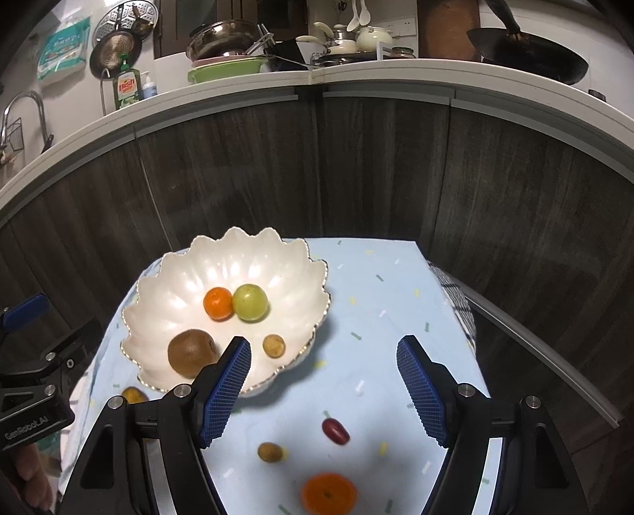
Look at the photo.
Tell me the distance between the camera and pixel (509, 223). Give it in centimeters.
Answer:
30.0 cm.
Tell me the distance between the camera and pixel (164, 308). Give it in centimeters.
Answer:
32.6 cm.
Tell me the distance between the camera and pixel (195, 447). Give it in centimeters.
Answer:
4.8 cm.
Tell me the distance between the camera and pixel (239, 112). Give it in centimeters.
Answer:
49.0 cm.
Tell me the distance between the camera and pixel (464, 81). Give it in centimeters.
Answer:
24.8 cm.
Tell me the distance between the camera and pixel (519, 360). Give it in centimeters.
Answer:
33.4 cm.
How far away from the viewer does pixel (480, 338) sit in centimeters?
Answer:
41.3 cm.
